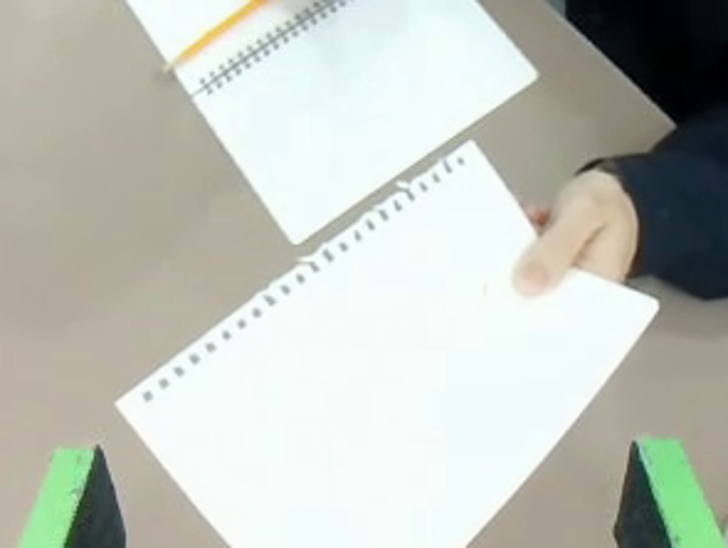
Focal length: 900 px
Determine whether the surface at (719, 383) or the surface at (62, 398) is closer to the camera.
Answer: The surface at (719, 383).
Determine whether the surface at (319, 28) or the surface at (598, 255) is closer to the camera.
Answer: The surface at (598, 255).
the depth at the surface at (494, 294), in cm?
Answer: I'd say 58.1 centimeters.
At what distance from the camera does the surface at (433, 299) appear, in cm?
Answer: Roughly 58.9 centimeters from the viewpoint.
the surface at (265, 97) further than 30 centimeters from cam
Answer: yes
how far between the surface at (494, 294) and the surface at (265, 97)
Report lengths in cm.
Answer: ~23.2 centimeters
